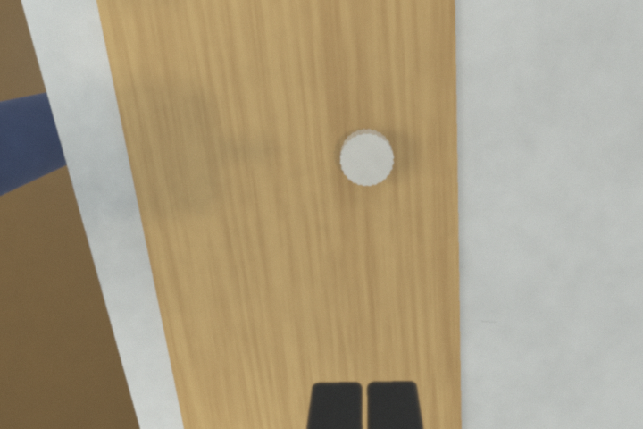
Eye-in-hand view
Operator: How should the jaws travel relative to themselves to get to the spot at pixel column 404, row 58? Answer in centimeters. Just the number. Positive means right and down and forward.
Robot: 2.5, -5.2, 25.5
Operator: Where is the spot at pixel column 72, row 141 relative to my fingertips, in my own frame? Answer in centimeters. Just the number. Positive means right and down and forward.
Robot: -17.8, -0.3, 25.6
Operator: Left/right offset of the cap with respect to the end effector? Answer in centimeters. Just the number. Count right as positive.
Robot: 0.2
